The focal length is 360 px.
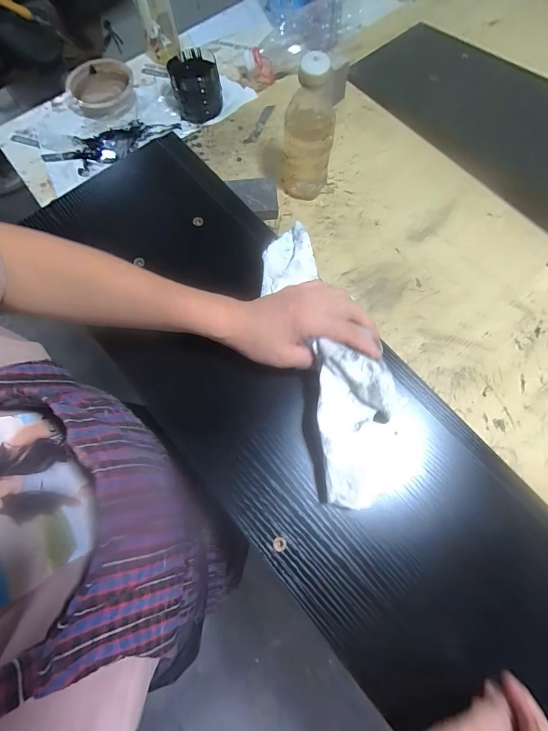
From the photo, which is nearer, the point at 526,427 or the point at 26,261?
the point at 26,261

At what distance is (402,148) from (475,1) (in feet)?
1.318

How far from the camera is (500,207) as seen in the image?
2.027 ft

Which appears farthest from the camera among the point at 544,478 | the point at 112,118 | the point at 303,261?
the point at 112,118

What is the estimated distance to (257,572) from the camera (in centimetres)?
124.8

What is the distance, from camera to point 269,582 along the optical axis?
123.7cm

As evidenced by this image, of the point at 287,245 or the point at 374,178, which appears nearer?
the point at 287,245

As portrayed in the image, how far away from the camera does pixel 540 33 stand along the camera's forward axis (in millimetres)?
719

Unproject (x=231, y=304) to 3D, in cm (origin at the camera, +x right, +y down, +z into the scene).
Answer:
(-4.0, -5.7, 33.9)

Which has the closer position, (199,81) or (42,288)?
(42,288)

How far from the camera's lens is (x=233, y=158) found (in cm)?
66.8

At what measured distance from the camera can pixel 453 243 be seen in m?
0.600

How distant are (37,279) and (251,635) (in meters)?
1.361

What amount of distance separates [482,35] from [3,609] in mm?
1091

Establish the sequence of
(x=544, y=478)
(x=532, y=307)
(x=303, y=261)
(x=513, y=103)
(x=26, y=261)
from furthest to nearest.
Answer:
1. (x=513, y=103)
2. (x=532, y=307)
3. (x=544, y=478)
4. (x=303, y=261)
5. (x=26, y=261)

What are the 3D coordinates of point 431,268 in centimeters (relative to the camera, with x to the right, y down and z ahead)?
(25.5, -15.7, 58.3)

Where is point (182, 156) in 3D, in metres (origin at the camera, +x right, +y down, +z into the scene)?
(-0.124, -0.282, 0.488)

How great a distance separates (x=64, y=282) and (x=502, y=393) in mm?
571

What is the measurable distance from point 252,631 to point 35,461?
130.0cm

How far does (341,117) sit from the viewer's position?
670 mm

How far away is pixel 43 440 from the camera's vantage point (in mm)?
258

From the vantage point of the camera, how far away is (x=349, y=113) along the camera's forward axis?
2.244 feet

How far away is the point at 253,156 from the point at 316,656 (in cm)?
143.2
